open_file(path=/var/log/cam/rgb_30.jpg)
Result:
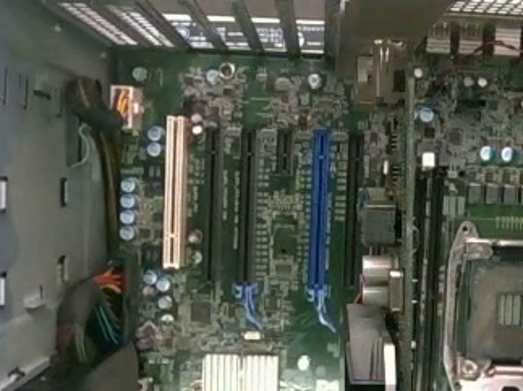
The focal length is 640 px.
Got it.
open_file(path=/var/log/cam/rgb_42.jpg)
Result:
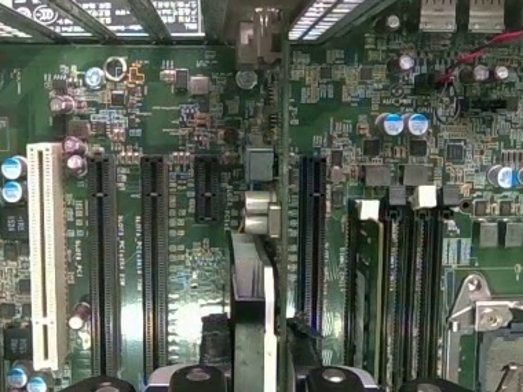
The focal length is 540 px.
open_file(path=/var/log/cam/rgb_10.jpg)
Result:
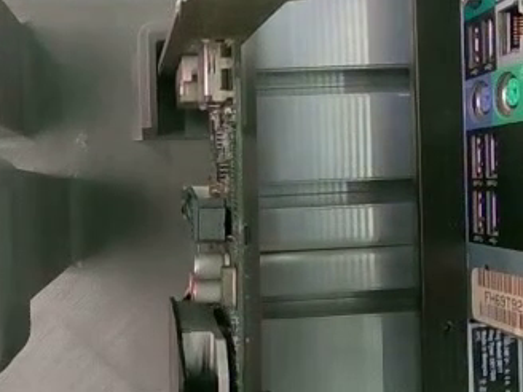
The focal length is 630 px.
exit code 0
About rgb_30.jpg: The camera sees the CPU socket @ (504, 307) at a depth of 360 millimetres.
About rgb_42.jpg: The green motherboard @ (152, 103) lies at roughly 207 millimetres from the camera.
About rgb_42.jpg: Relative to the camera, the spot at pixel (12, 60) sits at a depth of 200 millimetres.
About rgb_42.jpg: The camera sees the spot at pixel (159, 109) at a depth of 207 millimetres.
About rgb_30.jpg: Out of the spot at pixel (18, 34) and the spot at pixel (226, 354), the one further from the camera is the spot at pixel (226, 354).
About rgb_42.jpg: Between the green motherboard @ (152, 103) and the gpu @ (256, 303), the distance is 104 millimetres.
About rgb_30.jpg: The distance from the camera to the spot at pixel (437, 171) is 361 millimetres.
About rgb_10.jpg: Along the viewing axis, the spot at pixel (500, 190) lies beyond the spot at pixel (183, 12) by 92 millimetres.
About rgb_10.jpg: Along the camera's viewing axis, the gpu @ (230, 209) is 146 millimetres out.
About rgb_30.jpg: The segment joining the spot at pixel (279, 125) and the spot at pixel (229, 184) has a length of 45 millimetres.
